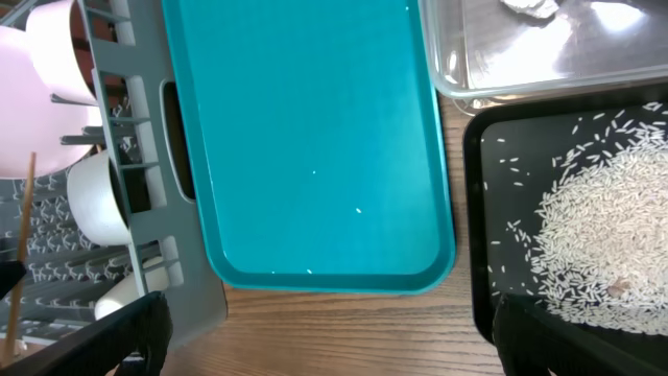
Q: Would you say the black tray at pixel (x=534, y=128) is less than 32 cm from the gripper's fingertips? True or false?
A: true
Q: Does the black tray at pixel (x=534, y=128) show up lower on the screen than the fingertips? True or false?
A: false
